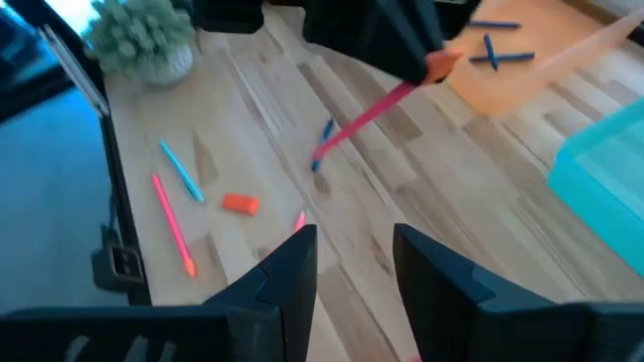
Moving straight along its axis, the tool tip reaches the level of the salmon-pink pencil at <188, 264> after 9.6 inches.
The lateral offset of the salmon-pink pencil at <188, 264> from the gripper fingertips is 7.3 inches to the left.
With respect to the gripper tips, the lateral displacement of the pen at <193, 189> is 7.8 inches to the left.
In the end effector frame, the vertical misalignment between the approach axis and the salmon-pink pencil at <188, 264> is 7.1 inches down.
